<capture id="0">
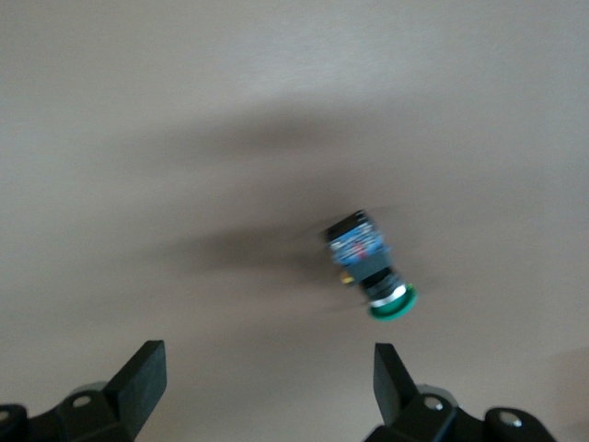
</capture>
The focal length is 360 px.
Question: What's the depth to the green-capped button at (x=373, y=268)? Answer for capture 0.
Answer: 10.1 inches.

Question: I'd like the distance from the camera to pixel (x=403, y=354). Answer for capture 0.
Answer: 12.3 inches.

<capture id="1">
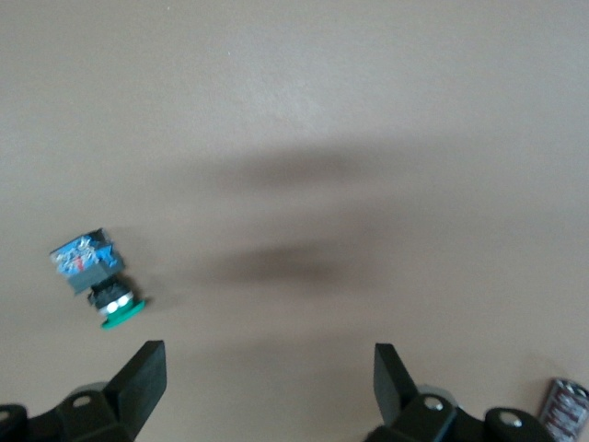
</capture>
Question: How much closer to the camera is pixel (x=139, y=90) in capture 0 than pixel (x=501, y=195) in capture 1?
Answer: 2.0 inches.

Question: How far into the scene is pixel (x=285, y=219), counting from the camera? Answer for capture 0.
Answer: 10.8 inches.

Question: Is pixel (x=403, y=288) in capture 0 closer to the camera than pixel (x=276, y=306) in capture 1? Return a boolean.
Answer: True

